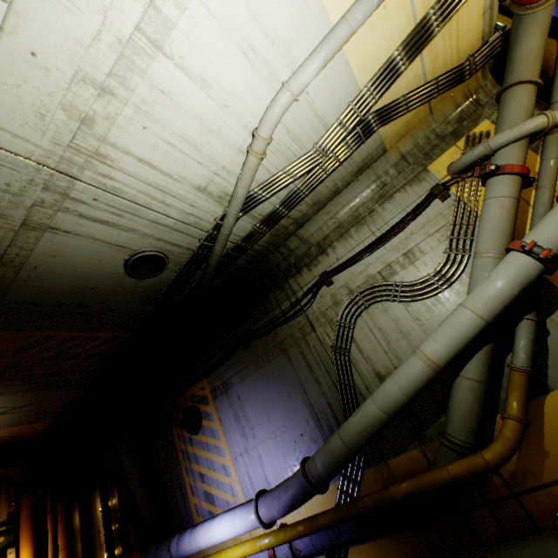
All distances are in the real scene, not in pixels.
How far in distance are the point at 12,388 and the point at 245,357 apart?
609 centimetres

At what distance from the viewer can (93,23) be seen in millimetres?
2758

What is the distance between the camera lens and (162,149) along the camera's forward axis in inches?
159

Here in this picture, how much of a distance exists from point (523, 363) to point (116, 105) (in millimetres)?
6522

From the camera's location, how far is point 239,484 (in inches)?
285

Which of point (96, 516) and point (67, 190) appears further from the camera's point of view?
point (96, 516)

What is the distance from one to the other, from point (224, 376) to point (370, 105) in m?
7.43

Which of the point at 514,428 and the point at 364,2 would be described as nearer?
the point at 364,2

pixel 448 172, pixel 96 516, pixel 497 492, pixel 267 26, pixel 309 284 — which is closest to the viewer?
pixel 267 26

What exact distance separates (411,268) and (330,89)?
12.1ft

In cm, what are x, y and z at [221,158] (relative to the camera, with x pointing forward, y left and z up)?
(455, 93, 197)

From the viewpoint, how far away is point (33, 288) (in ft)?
16.5

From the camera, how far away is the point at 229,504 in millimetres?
7293

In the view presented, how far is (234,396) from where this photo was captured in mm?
7836

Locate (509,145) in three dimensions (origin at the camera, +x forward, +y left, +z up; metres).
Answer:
(4.64, -3.84, 2.23)

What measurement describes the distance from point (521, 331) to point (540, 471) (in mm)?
2190

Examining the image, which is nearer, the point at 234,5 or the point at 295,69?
the point at 234,5

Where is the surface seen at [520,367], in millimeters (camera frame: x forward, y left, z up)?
(4082, -3527, -1295)

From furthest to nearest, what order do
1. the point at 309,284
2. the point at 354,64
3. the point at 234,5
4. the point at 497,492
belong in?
1. the point at 309,284
2. the point at 497,492
3. the point at 354,64
4. the point at 234,5

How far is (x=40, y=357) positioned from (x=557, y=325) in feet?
34.7

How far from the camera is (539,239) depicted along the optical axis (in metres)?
3.87

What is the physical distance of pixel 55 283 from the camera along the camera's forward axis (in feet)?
16.9

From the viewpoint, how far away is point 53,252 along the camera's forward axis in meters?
4.61
